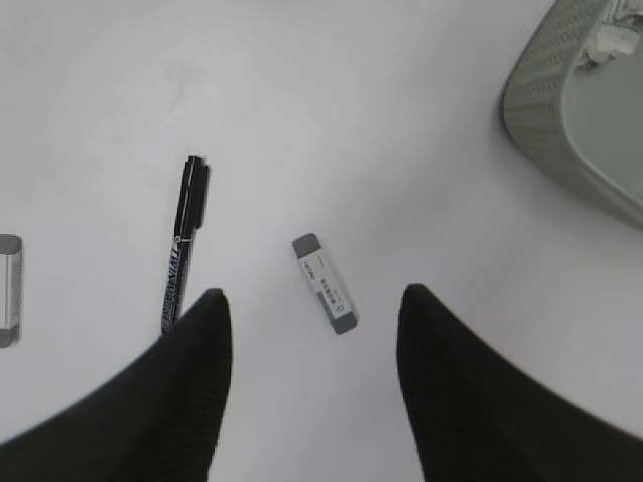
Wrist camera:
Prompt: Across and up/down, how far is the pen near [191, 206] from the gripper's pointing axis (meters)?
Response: 0.070 meters to the left; 0.036 meters down

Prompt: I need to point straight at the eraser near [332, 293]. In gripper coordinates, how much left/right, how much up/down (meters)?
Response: 0.011 meters to the right; 0.091 meters down

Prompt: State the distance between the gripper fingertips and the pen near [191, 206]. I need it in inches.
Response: 7.2 inches

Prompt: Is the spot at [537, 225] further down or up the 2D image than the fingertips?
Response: up

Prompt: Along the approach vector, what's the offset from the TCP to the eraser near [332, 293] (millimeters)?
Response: 156 millimeters

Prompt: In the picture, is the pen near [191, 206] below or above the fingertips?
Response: above

